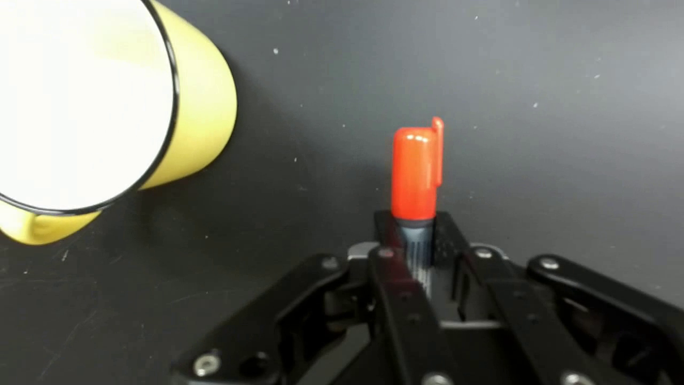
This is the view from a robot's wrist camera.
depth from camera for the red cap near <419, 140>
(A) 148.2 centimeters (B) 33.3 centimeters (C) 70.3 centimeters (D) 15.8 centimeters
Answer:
D
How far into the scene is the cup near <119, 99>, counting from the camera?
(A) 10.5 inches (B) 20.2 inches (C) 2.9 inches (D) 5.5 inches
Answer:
D
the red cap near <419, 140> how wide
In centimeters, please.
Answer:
2.0 centimeters
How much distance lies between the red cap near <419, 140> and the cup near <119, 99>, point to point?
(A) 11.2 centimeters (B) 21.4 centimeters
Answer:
A
